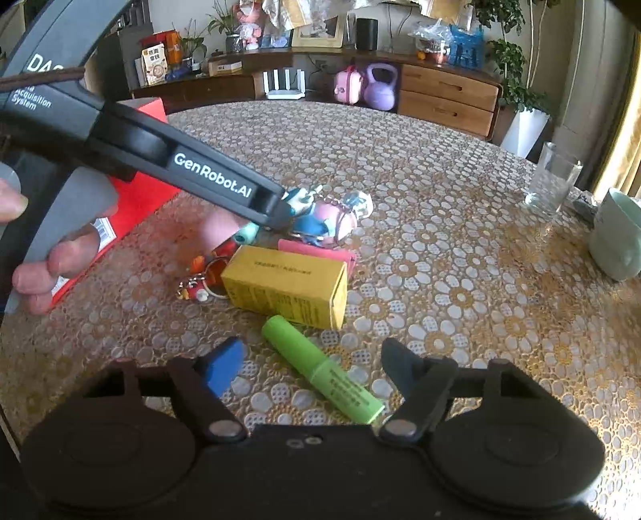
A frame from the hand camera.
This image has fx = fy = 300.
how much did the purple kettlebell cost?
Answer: can't tell from the photo
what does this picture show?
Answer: it shows a gripper reaching over a flower-patterned table with a few small colourful items on it, in a room with plants and wooden furniture.
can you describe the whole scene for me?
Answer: a hand-held gripper is hovering over a table with a shiny floral-patterned cover, with a small pile of things in front of it like a yellow box, a green highlighter-like tube and some colourful keychains. a glass and a pale cup sit on the right side of the table. behind it there's wooden furniture with drawers, a purple kettlebell and some green plants.
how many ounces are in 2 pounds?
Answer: 32 ounces
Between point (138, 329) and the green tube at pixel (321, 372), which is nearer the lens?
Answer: green tube at pixel (321, 372)
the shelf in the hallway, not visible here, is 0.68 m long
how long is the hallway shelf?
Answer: the hallway shelf is 0.68 m long.
